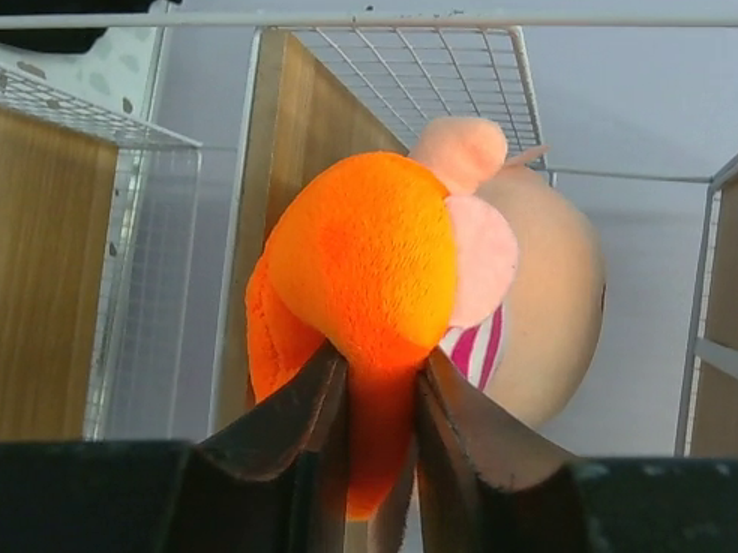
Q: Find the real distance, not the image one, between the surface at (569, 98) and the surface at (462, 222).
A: ~13.0 inches
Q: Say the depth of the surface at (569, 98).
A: Depth: 16.5 inches.
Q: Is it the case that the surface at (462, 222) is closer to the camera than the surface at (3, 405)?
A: Yes.
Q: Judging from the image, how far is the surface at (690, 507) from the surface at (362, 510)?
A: 4.0 inches or so.
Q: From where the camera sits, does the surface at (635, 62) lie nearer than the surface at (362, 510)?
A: No.
